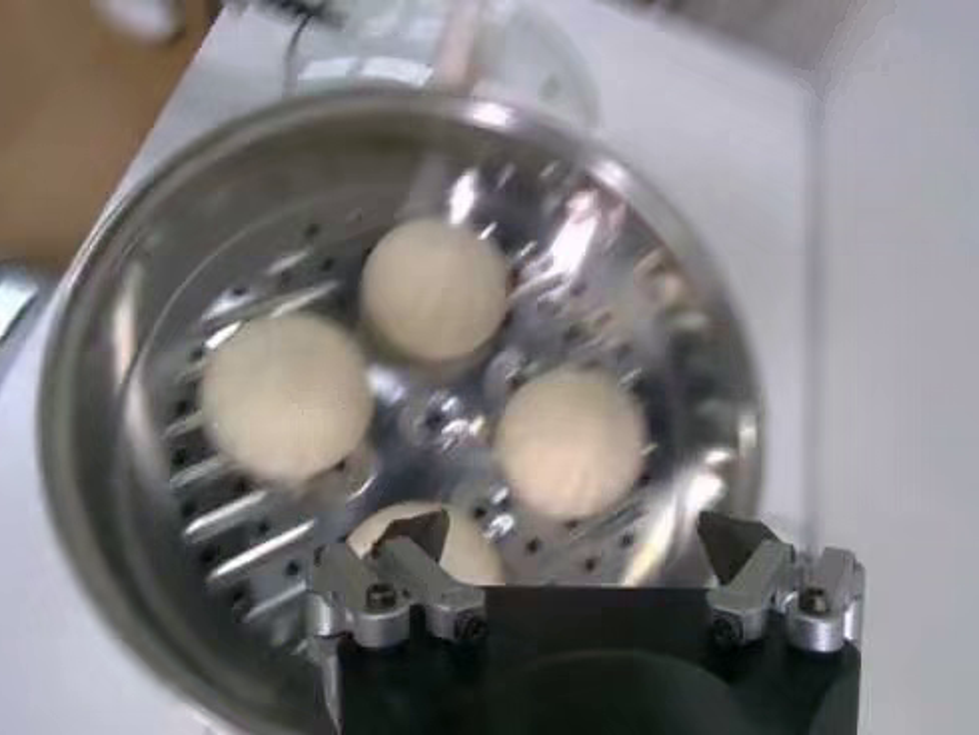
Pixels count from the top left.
- the baozi located at (572,442) width (real): 7.7 cm
- the steamer located at (98,380) distance from viewpoint: 26.7 cm
